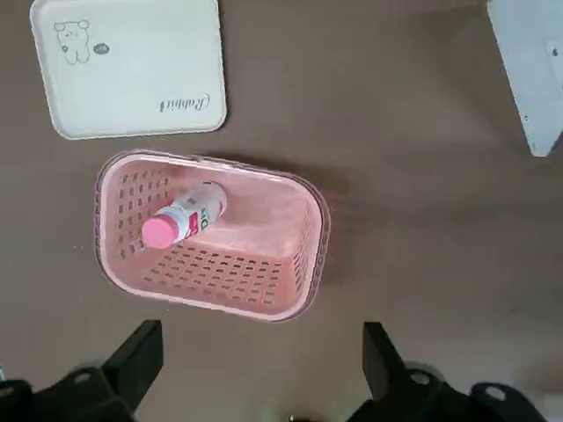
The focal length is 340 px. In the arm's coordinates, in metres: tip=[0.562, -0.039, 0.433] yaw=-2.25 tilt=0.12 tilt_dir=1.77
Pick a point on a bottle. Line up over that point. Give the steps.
Bottle: at (196, 208)
Going straight down, the gripper lands at: (302, 189)
Gap right in the image ≈ -0.136 m
Gap up in the image ≈ -0.007 m
Image right, in the arm's axes = (cos(yaw), sin(yaw)) = (cos(-2.25), sin(-2.25)) = (-0.628, -0.778)
Image up, in the arm's axes = (-sin(yaw), cos(yaw)) = (0.778, -0.628)
Move = gap right × image right + gap up × image up = -0.136 × (-0.628, -0.778) + (-0.007) × (0.778, -0.628) = (0.080, 0.110) m
New position = tip + move = (0.562, -0.039) + (0.080, 0.110) = (0.642, 0.071) m
Distance to move = √(0.080² + 0.110²) = 0.136 m
Lined up before the move (within 0.02 m)? 0.136 ≥ 0.02, so no
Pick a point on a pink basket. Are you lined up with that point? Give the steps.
Pink basket: at (255, 264)
Going straight down, the gripper lands at: (302, 189)
Gap right in the image ≈ -0.078 m
Gap up in the image ≈ -0.125 m
Image right, in the arm's axes = (cos(yaw), sin(yaw)) = (cos(-2.25), sin(-2.25)) = (-0.628, -0.778)
Image up, in the arm's axes = (-sin(yaw), cos(yaw)) = (0.778, -0.628)
Move = gap right × image right + gap up × image up = -0.078 × (-0.628, -0.778) + (-0.125) × (0.778, -0.628) = (-0.048, 0.139) m
New position = tip + move = (0.562, -0.039) + (-0.048, 0.139) = (0.514, 0.100) m
Distance to move = √((-0.048)² + 0.139²) = 0.147 m
Lined up (within 0.02 m)? 0.147 ≥ 0.02, so no
